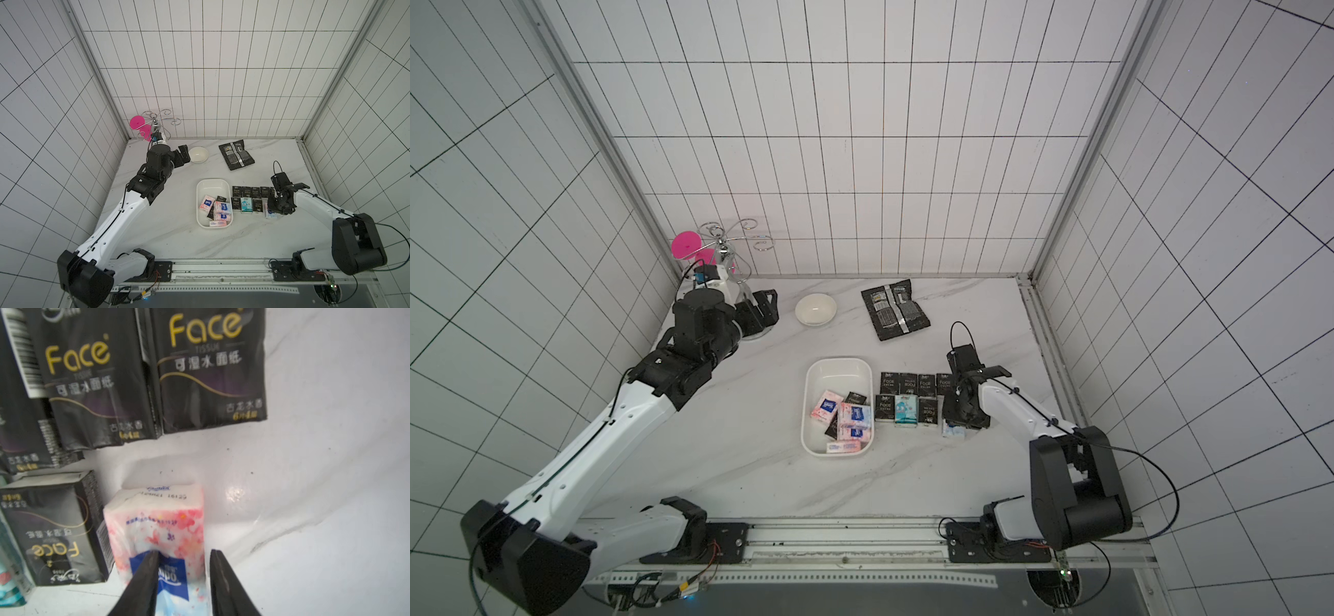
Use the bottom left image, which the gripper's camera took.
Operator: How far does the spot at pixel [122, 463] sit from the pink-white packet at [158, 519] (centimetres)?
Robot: 3.9 centimetres
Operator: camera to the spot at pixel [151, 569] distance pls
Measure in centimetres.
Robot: 7.5 centimetres
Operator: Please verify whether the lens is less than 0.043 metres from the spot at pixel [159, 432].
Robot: no
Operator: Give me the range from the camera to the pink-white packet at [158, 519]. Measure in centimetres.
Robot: 8.1 centimetres
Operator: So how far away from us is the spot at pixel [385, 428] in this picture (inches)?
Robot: 4.2 inches
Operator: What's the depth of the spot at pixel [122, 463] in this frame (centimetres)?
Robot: 9.7 centimetres
